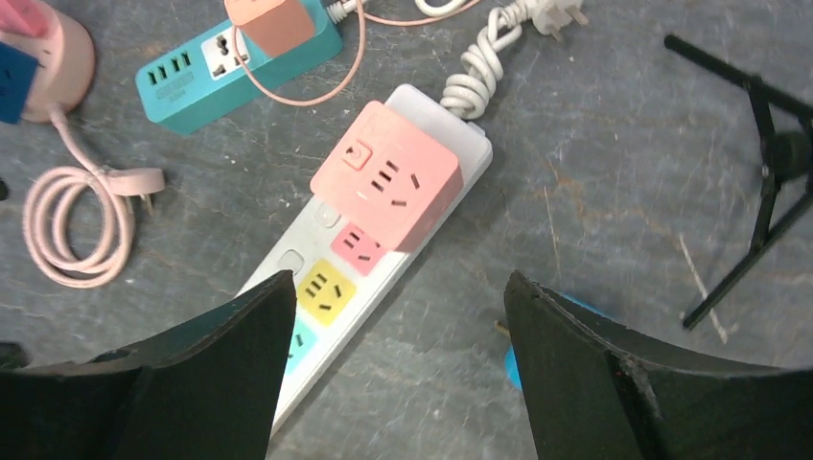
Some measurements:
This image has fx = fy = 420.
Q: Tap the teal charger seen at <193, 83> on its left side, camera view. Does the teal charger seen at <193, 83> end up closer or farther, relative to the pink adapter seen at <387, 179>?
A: Closer.
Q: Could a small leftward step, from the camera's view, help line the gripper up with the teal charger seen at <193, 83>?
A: Yes.
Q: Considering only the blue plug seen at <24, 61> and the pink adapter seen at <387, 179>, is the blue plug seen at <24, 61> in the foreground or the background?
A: The background.
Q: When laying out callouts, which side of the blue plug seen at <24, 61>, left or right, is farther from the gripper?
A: Left.
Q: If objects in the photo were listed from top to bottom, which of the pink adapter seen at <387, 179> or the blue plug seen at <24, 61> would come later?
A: The pink adapter.
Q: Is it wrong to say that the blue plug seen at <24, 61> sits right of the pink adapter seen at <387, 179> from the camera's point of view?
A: Yes.
